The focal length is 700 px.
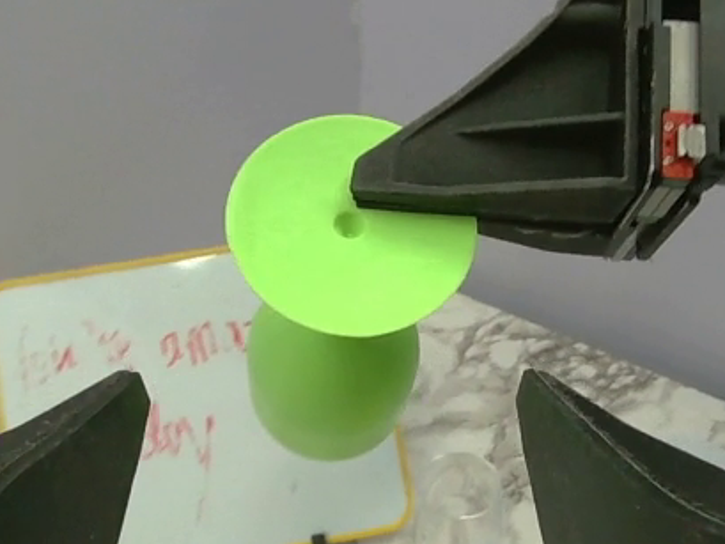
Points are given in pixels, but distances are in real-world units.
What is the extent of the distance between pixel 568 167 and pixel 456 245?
4.0cm

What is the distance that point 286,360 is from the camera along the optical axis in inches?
10.80

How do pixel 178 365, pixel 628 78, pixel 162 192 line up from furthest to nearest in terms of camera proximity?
1. pixel 162 192
2. pixel 178 365
3. pixel 628 78

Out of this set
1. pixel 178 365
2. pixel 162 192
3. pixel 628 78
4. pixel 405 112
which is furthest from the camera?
pixel 405 112

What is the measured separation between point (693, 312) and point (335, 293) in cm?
69.9

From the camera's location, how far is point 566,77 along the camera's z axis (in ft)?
0.70

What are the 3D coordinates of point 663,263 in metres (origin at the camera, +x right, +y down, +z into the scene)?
(0.339, -0.010, 0.780)

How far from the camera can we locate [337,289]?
0.650 feet

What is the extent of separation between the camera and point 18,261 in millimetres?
651

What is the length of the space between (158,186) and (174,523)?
0.35 metres

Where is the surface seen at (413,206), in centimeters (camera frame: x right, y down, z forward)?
(1.5, -1.9, 20.9)

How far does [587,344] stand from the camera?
0.89 m

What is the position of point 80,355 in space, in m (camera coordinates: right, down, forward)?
(-0.250, 0.074, 0.612)

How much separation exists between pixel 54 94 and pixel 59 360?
239 millimetres

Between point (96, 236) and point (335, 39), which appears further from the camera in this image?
point (335, 39)

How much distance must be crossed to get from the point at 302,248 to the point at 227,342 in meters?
0.44

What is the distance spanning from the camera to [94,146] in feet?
2.22

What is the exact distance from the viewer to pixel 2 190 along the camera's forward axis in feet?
2.03

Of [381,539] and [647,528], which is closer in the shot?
[647,528]

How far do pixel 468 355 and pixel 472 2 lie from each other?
16.18 inches

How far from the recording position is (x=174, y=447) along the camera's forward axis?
0.61m

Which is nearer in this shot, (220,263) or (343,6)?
(220,263)

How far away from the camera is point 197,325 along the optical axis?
0.62 metres
